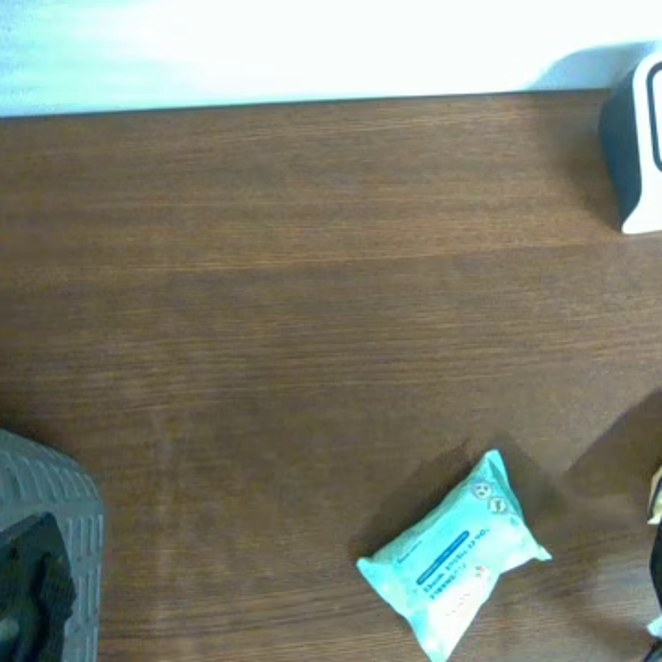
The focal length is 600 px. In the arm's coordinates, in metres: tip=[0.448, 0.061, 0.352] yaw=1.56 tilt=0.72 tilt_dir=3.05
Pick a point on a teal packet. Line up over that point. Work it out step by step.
Teal packet: at (433, 572)
Where the gripper would land: (327, 503)
Gap right in the image ≈ 0.074 m
Gap up in the image ≈ -0.045 m
Image right, in the arm's axes = (cos(yaw), sin(yaw)) = (cos(1.56), sin(1.56)) = (0.011, 1.000)
Image up, in the arm's axes = (-sin(yaw), cos(yaw)) = (-1.000, 0.011)
Move = gap right × image right + gap up × image up = 0.074 × (0.011, 1.000) + (-0.045) × (-1.000, 0.011) = (0.046, 0.074) m
Target = tip + move = (0.448, 0.061) + (0.046, 0.074) = (0.494, 0.135) m
Length of the move = √(0.046² + 0.074²) = 0.087 m
Lined up before the move (within 0.02 m)? 0.087 ≥ 0.02, so no
